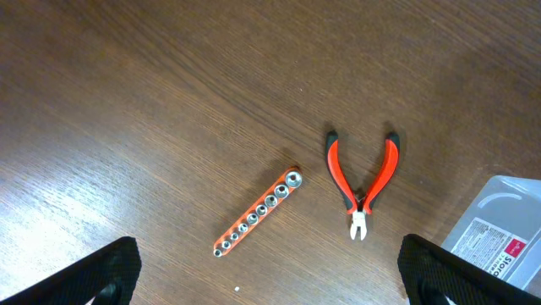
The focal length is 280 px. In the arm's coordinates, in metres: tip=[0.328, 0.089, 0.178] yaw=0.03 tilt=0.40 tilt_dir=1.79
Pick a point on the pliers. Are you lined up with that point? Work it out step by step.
Pliers: at (359, 206)
Where the gripper would land: (284, 175)
Error right in the picture ≈ 0.075 m
Error up in the picture ≈ -0.029 m
Picture right, in the arm's axes = (cos(yaw), sin(yaw)) = (cos(0.03), sin(0.03)) = (1.000, 0.030)
Picture up, in the arm's axes = (-sin(yaw), cos(yaw)) = (-0.030, 1.000)
Move = error right × picture right + error up × picture up = 0.075 × (1.000, 0.030) + (-0.029) × (-0.030, 1.000) = (0.076, -0.027) m
Target = tip + move = (0.328, 0.089) + (0.076, -0.027) = (0.404, 0.062) m
Distance to move = √(0.076² + (-0.027)²) = 0.081 m
Lined up (within 0.02 m)? 0.081 ≥ 0.02, so no
